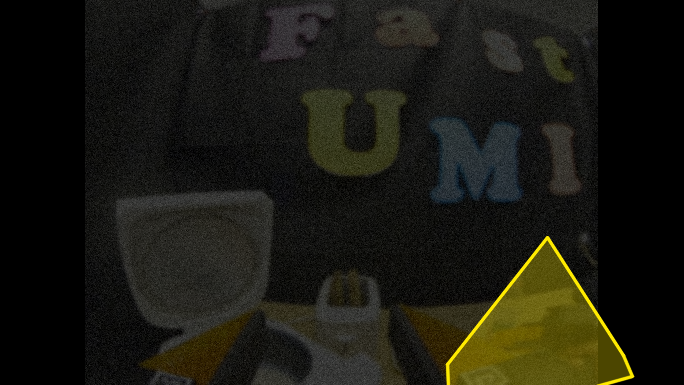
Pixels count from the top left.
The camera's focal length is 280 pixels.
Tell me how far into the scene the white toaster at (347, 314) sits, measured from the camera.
19.6 inches.
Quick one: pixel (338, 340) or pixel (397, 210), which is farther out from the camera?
Pixel (397, 210).
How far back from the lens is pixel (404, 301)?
34.8 inches.
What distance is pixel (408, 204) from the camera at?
34.8 inches.
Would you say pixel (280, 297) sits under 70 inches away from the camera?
Yes.
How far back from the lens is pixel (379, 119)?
35.0 inches.
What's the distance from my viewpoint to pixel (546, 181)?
32.3 inches.
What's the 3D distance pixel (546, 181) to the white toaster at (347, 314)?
35.3 inches.
